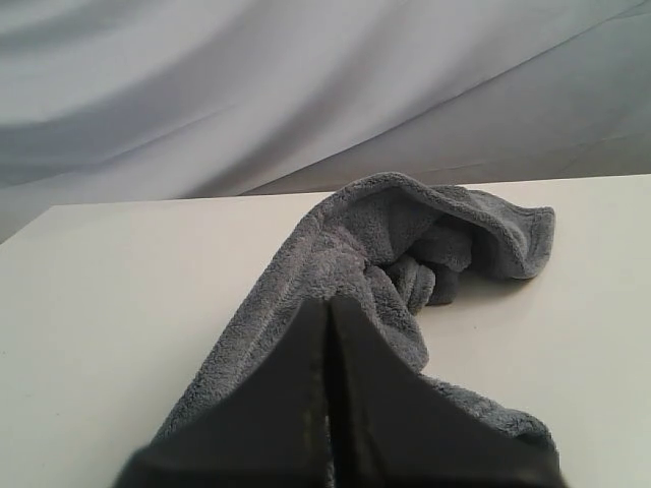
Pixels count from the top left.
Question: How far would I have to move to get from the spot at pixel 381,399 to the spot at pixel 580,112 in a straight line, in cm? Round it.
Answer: 113cm

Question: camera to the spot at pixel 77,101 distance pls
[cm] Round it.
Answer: 109cm

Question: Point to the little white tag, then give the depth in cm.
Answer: little white tag not found

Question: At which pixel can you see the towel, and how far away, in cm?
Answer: 376,239, 42cm

